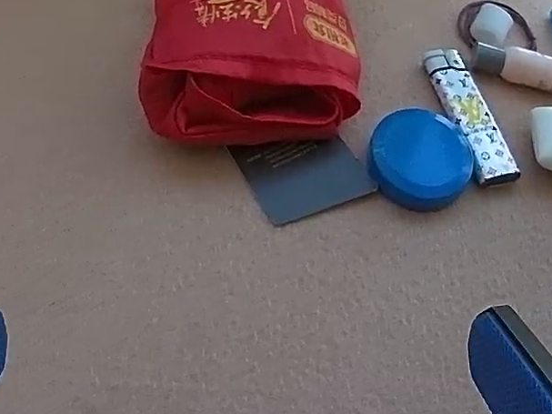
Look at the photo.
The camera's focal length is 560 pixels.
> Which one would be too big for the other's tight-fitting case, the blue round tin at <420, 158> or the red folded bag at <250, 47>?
the red folded bag
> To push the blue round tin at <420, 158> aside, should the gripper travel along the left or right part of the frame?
right
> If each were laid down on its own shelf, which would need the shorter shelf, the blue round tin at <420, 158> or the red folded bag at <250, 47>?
the blue round tin
